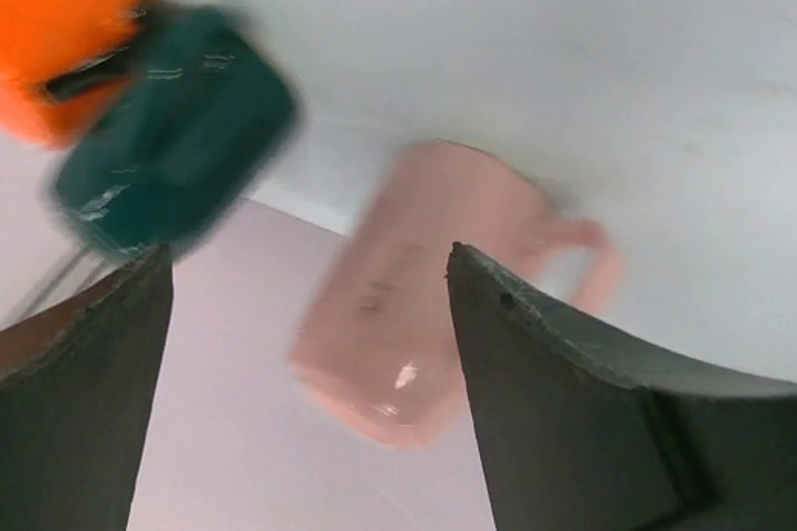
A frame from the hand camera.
Where along the depth axis is the dark green mug, counting from the camera in meters? -> About 0.261 m.
How long is the dark green mug in meters? -> 0.110 m end to end.
Please work out how wide the dark green mug is. (in meters) -> The dark green mug: about 0.069 m.
